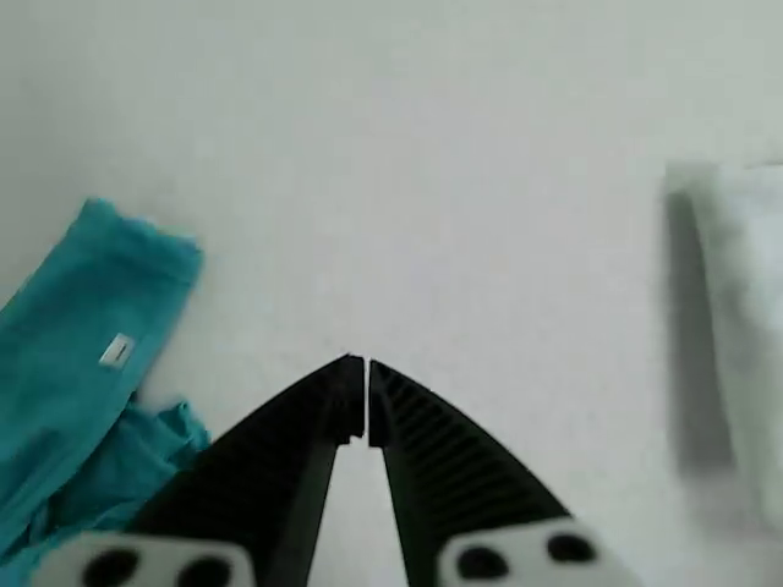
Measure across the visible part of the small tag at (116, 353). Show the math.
Real size: about 1.5 cm
Endpoints: (109, 366), (126, 337)
Size in pixels = sqrt((126 - 109)^2 + (366 - 337)^2) = 34 px
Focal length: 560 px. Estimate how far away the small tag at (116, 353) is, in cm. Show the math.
Distance = focal length * real size / size in pixels = 560 * 1.5 / 34 = 24.7 cm
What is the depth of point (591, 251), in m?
0.23
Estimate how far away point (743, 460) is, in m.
0.24
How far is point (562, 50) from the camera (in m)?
0.21
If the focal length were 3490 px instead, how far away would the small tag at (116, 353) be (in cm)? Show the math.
Distance = focal length * real size / size in pixels = 3490 * 1.5 / 34 = 154.0 cm
